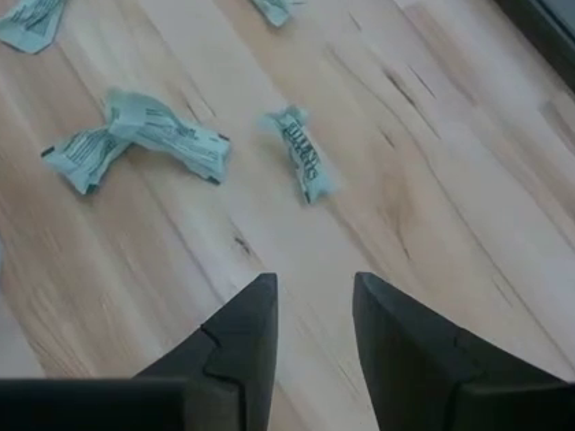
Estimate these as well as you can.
<question>distance camera pixel (133,352)
Answer in inches.</question>
<answer>7.5 inches</answer>
<question>How far away from the viewer does pixel (523,149) sit (inches)?</question>
<answer>12.3 inches</answer>
<question>what depth is pixel (516,106) at
Answer in inches.</question>
<answer>12.9 inches</answer>
<question>what's the real distance pixel (412,394) to pixel (523,149)
Answer in inches.</question>
<answer>11.4 inches</answer>
<question>Say the depth of pixel (192,77). Answer in inches.</question>
<answer>9.9 inches</answer>
<question>pixel (546,305) further from lens than pixel (412,394)
Return a boolean.</question>
<answer>True</answer>
